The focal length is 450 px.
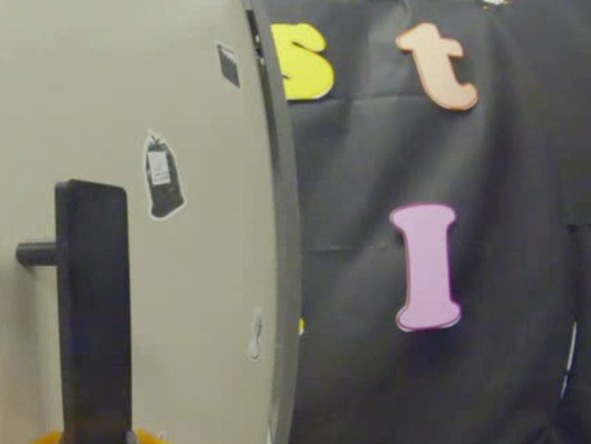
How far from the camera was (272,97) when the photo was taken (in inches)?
18.09

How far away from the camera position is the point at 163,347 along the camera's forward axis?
8.86 inches

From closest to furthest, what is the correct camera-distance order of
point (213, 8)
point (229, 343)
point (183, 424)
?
point (183, 424) → point (229, 343) → point (213, 8)

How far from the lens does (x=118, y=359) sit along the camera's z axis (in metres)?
0.131

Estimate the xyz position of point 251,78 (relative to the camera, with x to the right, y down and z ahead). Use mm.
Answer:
(-34, -169, 441)

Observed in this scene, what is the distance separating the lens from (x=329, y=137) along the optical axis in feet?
3.481

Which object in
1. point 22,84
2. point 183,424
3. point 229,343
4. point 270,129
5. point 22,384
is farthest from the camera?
point 270,129

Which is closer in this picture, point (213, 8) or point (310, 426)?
point (213, 8)

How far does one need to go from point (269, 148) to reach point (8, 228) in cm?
35.1

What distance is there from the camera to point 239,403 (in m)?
0.344

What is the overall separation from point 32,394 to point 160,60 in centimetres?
23.4

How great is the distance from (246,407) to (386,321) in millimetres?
675

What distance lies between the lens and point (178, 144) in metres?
0.266

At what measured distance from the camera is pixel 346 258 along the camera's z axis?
3.338 feet

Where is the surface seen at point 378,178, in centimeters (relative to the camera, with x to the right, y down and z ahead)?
(20.5, -11.6, 103.5)

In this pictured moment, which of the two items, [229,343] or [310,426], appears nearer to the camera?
[229,343]

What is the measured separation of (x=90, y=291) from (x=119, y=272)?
1.6cm

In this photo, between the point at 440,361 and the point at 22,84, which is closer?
the point at 22,84

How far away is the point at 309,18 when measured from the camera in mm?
1103

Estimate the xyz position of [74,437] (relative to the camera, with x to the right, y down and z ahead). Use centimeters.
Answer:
(-6.3, 7.7, 10.7)

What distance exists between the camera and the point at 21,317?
0.415ft

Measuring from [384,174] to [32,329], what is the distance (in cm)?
97.3

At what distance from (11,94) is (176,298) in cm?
15.9
